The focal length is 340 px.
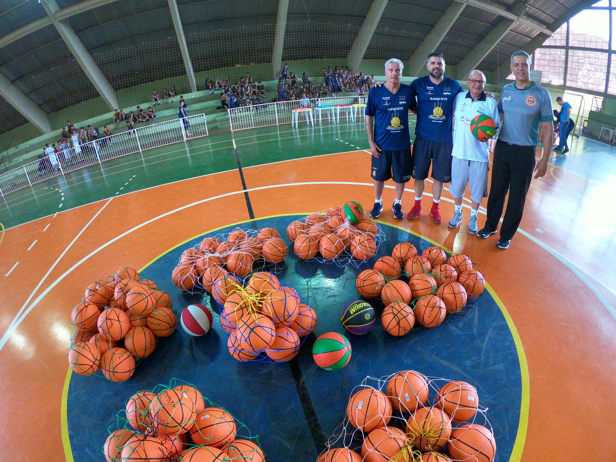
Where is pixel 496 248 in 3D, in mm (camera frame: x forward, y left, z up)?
(5875, -3218, -303)

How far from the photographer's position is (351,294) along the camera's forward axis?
499 cm

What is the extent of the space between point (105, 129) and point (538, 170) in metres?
21.0

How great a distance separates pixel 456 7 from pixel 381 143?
23542 mm

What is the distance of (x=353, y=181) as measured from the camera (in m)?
8.96

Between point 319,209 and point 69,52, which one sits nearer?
point 319,209

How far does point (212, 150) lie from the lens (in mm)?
13938

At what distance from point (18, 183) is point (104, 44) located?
10953mm

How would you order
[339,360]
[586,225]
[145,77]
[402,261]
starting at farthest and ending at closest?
[145,77], [586,225], [402,261], [339,360]

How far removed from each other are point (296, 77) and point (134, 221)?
20785mm

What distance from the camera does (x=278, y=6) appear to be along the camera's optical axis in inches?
837

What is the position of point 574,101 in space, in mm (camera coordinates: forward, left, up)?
(29734, -23028, 11227)

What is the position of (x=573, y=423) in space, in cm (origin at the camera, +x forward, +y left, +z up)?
(324, -250, -182)

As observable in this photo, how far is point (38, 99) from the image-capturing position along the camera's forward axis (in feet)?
72.5

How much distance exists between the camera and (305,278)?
17.8 ft

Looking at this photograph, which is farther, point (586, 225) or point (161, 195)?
point (161, 195)

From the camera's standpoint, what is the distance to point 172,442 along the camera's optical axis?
287 cm

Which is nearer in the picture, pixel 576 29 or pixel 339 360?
pixel 339 360

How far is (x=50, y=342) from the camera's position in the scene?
192 inches

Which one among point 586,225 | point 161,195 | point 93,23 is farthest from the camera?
point 93,23

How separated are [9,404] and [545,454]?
18.5ft

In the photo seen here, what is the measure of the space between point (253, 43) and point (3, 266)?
73.2 ft

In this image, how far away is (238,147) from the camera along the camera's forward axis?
14031 millimetres
